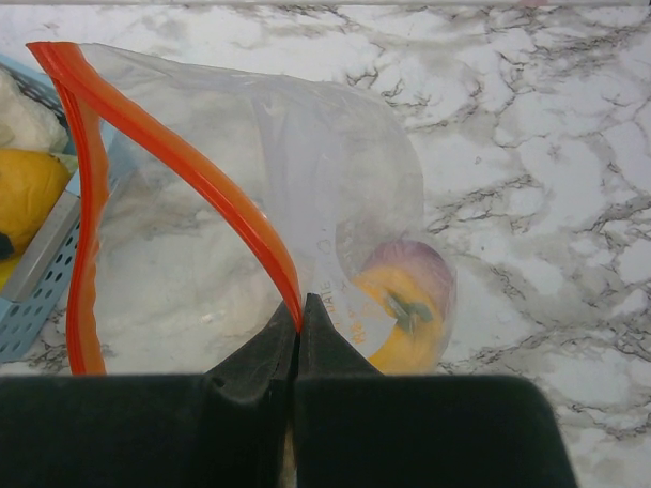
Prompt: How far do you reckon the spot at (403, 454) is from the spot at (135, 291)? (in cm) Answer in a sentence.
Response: Going straight from the spot at (403, 454) to the spot at (135, 291) covers 36.7 cm.

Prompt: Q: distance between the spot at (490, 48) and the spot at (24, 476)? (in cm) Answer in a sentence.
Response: The spot at (490, 48) and the spot at (24, 476) sit about 48.6 cm from each other.

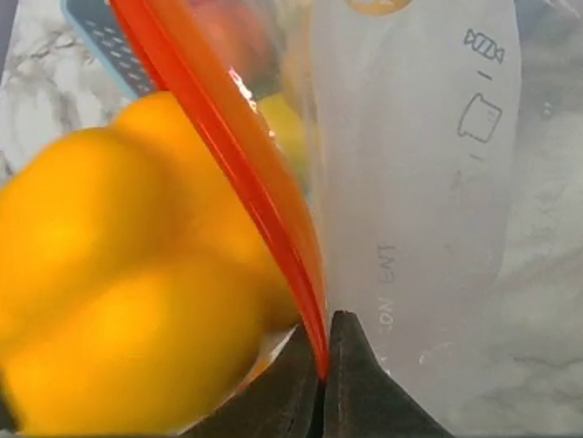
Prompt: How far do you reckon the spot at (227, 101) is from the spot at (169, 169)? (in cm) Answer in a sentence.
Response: Going straight from the spot at (227, 101) to the spot at (169, 169) covers 4.1 cm.

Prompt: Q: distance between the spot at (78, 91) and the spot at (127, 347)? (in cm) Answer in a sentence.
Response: The spot at (78, 91) and the spot at (127, 347) sit about 52.7 cm from each other.

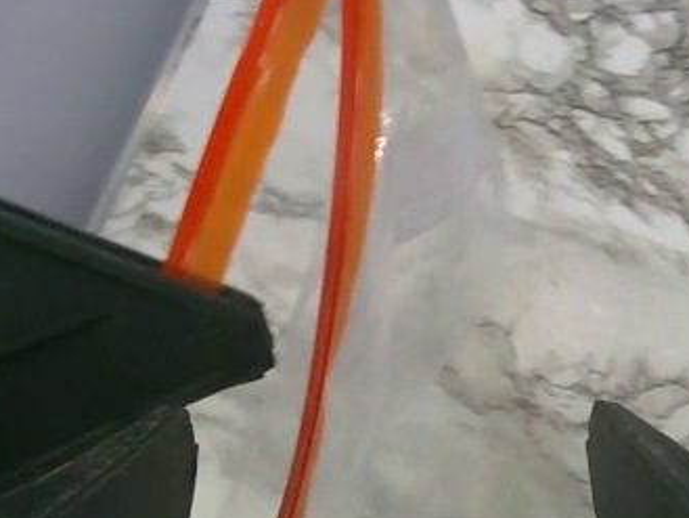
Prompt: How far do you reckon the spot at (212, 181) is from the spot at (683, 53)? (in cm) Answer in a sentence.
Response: Going straight from the spot at (212, 181) to the spot at (683, 53) covers 29.9 cm.

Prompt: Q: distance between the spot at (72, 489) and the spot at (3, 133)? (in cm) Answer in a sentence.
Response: The spot at (72, 489) and the spot at (3, 133) sit about 50.1 cm from each other.

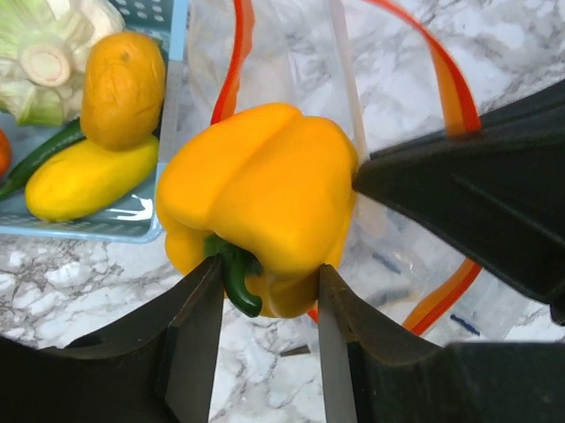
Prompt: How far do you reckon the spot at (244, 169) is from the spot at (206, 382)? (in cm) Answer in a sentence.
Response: Going straight from the spot at (244, 169) to the spot at (206, 382) covers 6.7 cm.

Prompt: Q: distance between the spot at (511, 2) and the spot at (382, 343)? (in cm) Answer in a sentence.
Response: The spot at (511, 2) and the spot at (382, 343) sit about 53.6 cm from each other.

